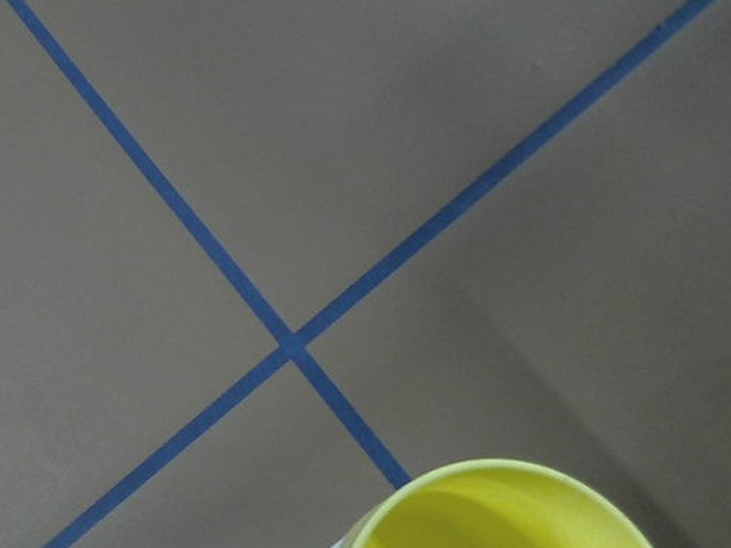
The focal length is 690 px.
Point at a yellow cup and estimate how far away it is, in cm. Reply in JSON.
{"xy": [481, 535], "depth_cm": 21.5}
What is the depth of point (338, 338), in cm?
37.3
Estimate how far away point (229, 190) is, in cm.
40.8
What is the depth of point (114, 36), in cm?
45.1
